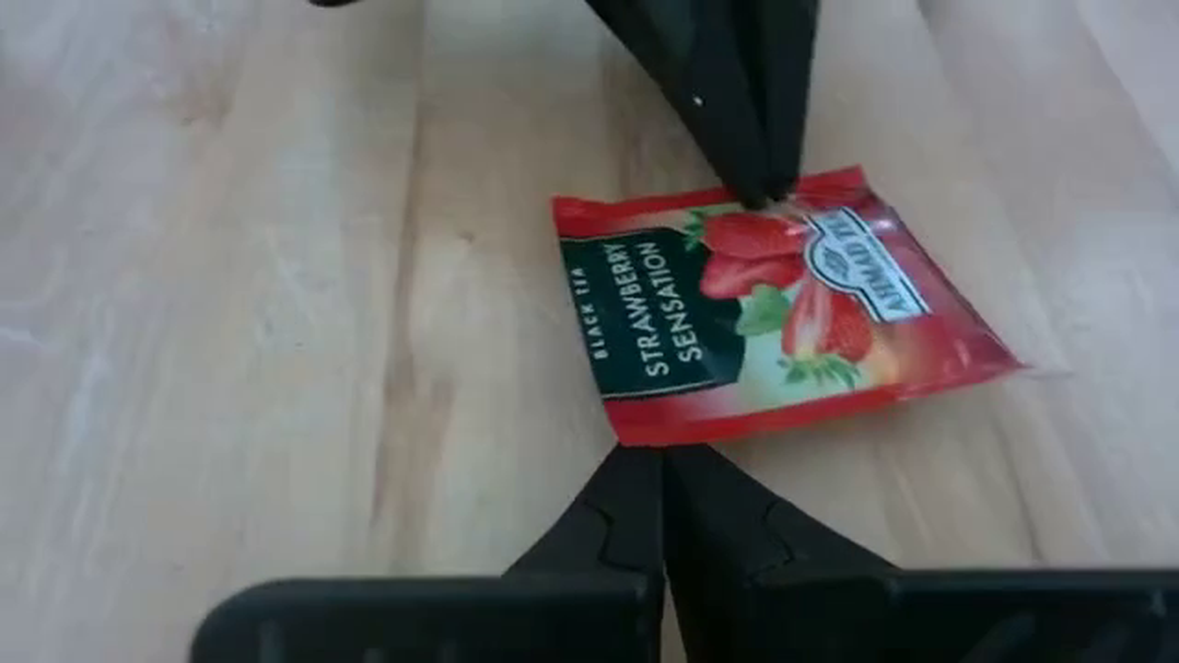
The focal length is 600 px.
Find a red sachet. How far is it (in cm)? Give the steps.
Position in the image: (780, 319)
Opposite edges: (582, 330), (933, 262)
Size in pixels = sqrt((933 - 582)^2 + (330 - 262)^2) = 358 px
Physical size: about 7.1 cm
Depth = focal length * physical size / size in pixels = 600 * 7.1 / 358 = 11.9 cm
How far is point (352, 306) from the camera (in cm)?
12.7
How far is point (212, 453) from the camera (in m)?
0.113
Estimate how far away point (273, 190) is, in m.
0.140
